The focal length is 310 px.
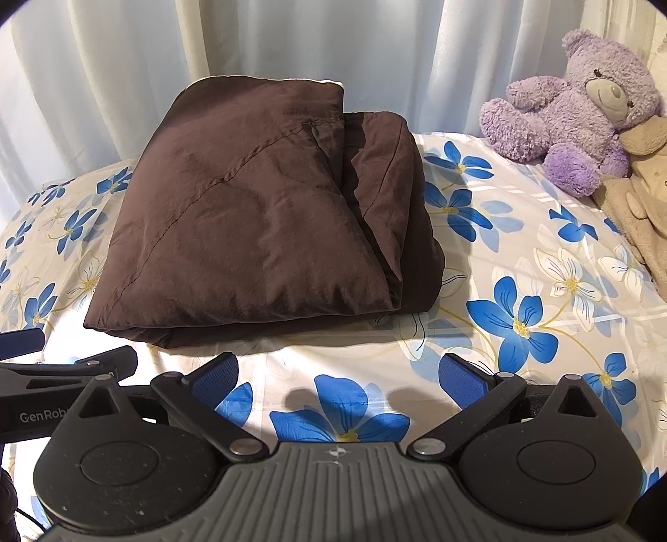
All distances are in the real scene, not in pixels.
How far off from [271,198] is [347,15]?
0.431m

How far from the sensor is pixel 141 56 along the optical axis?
1.173 ft

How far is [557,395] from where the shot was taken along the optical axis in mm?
68

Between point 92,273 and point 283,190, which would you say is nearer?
point 283,190

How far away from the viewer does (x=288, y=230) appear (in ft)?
0.658

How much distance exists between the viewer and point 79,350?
241mm

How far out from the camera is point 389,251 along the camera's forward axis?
0.213 meters

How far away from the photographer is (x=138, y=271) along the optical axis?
0.197 metres

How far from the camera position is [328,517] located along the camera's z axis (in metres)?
0.038

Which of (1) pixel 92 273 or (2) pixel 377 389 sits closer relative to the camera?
(2) pixel 377 389

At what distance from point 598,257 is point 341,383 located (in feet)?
1.162

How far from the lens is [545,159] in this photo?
0.386 meters

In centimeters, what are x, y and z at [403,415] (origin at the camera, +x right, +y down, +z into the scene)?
(4.7, 10.1, 21.4)

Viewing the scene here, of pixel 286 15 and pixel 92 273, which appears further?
pixel 286 15

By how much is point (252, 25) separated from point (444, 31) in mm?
335

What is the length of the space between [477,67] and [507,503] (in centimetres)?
64.8

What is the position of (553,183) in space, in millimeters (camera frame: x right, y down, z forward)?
(325, -148, 374)
